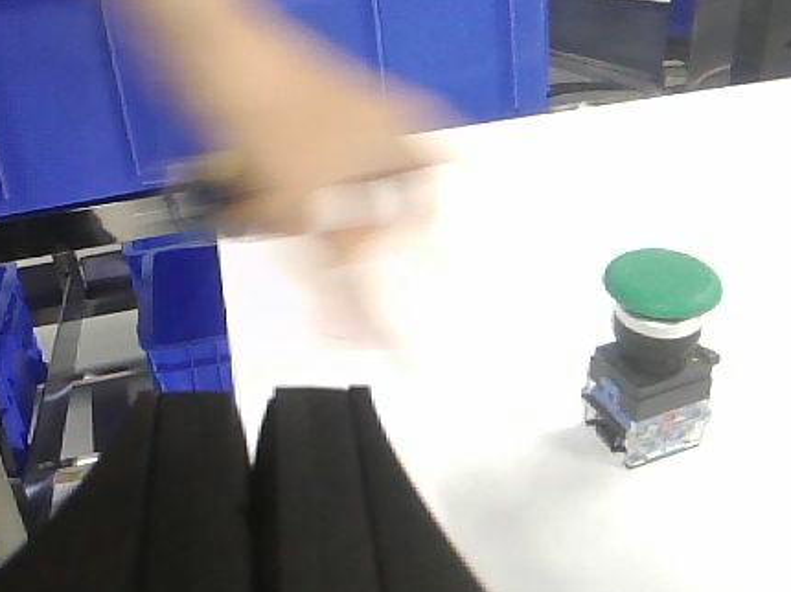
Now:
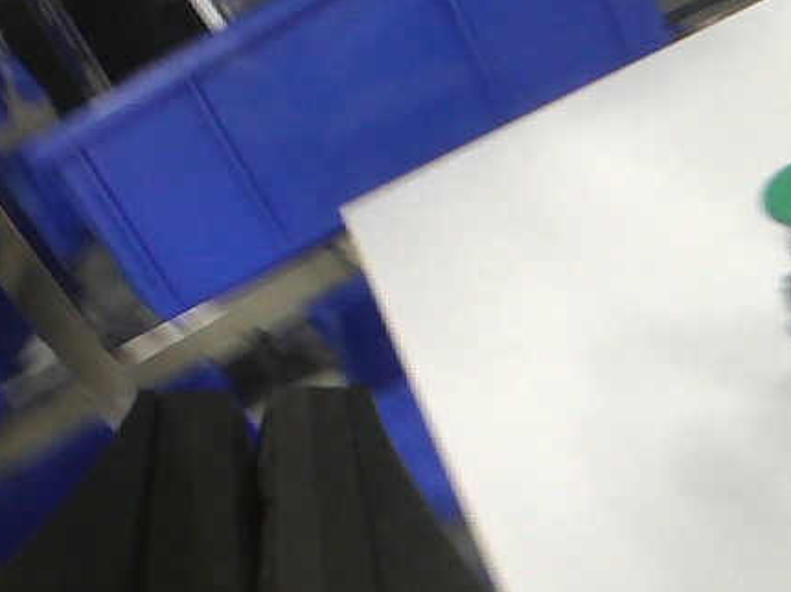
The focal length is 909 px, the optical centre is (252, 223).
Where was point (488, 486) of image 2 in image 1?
hidden
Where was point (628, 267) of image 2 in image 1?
[457, 301]
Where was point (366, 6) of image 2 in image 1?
out of view
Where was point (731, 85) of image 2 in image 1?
[591, 167]
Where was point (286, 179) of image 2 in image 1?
[160, 117]
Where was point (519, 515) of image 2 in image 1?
hidden
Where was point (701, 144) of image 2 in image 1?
[552, 211]
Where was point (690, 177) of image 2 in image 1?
[534, 237]
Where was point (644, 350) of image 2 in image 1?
[451, 380]
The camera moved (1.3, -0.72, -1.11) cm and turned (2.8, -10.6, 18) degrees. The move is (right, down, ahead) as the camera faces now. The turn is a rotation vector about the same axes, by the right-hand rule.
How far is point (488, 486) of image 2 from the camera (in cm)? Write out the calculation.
Match in image 1: hidden, so can't triangulate
Estimated depth ≈ 35.4 cm
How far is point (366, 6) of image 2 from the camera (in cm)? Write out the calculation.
Match in image 1: out of view, so can't triangulate
Estimated depth ≈ 63.6 cm
